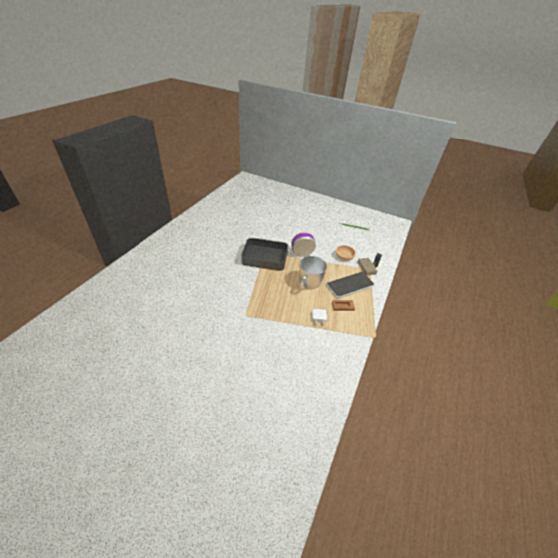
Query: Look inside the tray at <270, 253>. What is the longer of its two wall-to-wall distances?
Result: 14cm
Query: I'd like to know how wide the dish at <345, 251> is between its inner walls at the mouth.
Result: 6cm
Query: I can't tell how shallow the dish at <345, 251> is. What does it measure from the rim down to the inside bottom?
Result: 2cm
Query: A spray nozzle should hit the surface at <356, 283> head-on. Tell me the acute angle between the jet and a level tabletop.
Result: 90°
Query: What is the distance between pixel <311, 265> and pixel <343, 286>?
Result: 12cm
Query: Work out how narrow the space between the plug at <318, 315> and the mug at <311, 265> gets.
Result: 8cm
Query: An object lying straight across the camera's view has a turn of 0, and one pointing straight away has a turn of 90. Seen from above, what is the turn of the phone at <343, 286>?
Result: 26°
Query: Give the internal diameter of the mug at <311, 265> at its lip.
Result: 8cm
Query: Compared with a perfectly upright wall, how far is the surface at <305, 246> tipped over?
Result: 0°
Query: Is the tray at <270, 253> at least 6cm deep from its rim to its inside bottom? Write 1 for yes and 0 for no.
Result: 0
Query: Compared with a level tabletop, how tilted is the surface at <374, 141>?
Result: 90°
